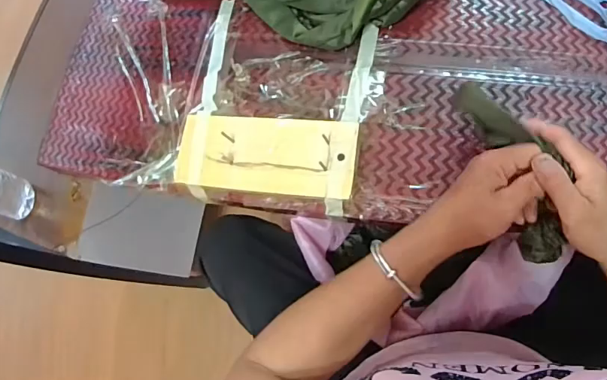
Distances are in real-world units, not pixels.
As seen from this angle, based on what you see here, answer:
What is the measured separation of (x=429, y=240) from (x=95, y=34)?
1.842ft

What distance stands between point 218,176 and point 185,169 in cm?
4.2

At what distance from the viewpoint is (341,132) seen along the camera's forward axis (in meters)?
0.476

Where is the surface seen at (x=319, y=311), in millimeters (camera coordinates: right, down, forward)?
(12, 103, 385)

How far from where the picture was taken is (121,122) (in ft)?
1.883

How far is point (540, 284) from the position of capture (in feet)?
1.662

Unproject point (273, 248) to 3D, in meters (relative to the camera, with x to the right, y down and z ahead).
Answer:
(-0.039, 0.075, 0.597)

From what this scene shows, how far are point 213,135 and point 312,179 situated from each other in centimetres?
12.2

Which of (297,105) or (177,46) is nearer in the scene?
(297,105)

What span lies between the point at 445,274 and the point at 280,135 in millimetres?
271

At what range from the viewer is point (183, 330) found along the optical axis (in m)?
1.081

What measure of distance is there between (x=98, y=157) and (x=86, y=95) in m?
0.103

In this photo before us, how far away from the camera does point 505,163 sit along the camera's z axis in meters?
0.351

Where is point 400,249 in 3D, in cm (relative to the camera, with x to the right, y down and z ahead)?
(7.8, 4.9, 37.2)

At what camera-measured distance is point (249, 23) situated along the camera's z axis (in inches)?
22.03

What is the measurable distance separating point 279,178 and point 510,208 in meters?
0.237

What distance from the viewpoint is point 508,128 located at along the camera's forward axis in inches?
15.62

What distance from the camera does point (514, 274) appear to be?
509 millimetres

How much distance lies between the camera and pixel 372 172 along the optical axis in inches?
18.88
